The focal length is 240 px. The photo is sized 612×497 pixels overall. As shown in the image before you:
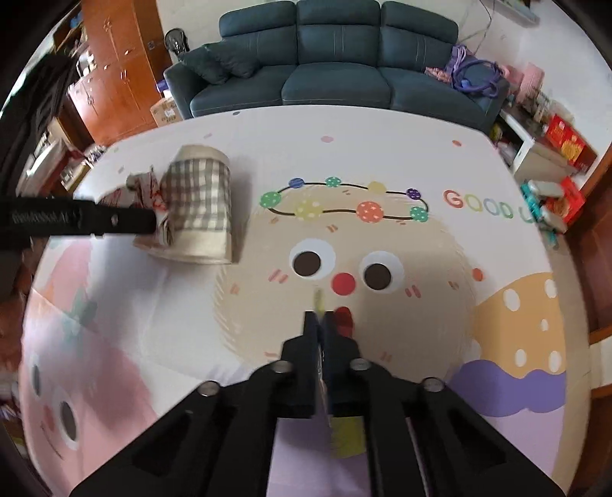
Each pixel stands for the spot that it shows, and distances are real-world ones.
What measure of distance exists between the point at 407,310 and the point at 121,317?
190 mm

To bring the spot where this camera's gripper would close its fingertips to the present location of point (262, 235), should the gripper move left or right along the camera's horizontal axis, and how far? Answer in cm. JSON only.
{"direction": "left", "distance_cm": 3.5}

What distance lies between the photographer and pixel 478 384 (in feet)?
0.305

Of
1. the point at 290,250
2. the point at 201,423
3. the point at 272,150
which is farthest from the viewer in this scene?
the point at 272,150

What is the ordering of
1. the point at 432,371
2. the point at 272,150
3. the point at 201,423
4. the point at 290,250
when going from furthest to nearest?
the point at 272,150, the point at 290,250, the point at 432,371, the point at 201,423

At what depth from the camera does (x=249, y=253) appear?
14.2 centimetres

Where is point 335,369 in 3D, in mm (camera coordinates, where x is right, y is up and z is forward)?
(7, -39, 78)

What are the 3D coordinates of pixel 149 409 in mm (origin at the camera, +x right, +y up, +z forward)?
(-101, -91, 95)

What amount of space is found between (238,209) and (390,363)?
0.456 feet

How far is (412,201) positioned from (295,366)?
13.4cm

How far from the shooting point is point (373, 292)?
4.94 inches

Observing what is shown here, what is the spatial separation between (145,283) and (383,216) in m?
0.171

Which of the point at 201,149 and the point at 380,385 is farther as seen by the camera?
the point at 201,149

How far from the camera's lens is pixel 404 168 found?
0.175 meters

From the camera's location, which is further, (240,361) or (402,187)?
(402,187)

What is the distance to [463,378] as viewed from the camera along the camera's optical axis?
9.7 cm

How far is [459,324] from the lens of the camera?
4.42 inches

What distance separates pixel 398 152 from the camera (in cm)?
18.7

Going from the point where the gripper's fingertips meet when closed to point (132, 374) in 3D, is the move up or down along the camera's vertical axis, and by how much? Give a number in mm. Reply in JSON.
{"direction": "down", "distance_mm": 38}

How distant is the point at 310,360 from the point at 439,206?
0.138m

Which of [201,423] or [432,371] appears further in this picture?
[432,371]

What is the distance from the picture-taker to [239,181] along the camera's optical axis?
0.177 metres

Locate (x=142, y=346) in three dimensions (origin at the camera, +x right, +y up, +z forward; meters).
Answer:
(-0.111, -0.056, 0.114)

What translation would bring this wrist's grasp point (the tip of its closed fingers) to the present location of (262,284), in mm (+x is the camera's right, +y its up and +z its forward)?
(-31, 22, 3)

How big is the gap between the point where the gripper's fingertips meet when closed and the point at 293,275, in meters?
0.031

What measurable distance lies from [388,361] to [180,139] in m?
0.313

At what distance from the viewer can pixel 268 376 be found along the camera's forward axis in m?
0.070
